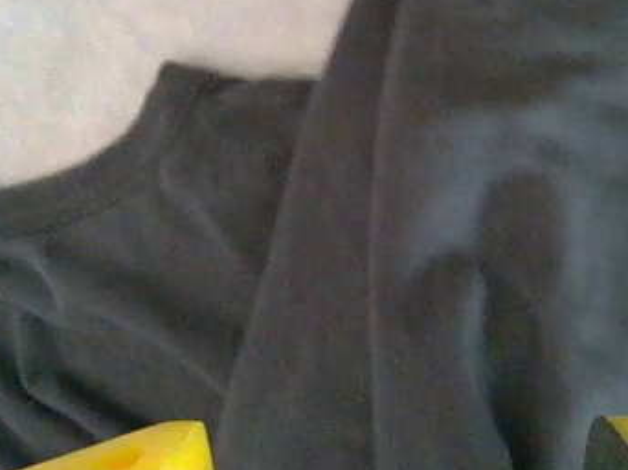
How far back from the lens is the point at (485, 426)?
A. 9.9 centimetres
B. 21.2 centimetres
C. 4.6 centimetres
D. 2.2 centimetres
B
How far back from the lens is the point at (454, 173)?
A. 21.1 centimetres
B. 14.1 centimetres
A
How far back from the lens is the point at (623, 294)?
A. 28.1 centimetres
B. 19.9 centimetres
B
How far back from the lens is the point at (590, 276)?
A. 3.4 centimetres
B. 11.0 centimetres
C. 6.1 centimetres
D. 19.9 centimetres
D
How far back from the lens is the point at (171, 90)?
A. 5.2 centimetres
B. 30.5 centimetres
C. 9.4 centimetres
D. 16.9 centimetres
B
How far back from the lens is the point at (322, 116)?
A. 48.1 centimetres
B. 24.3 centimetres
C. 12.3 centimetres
B
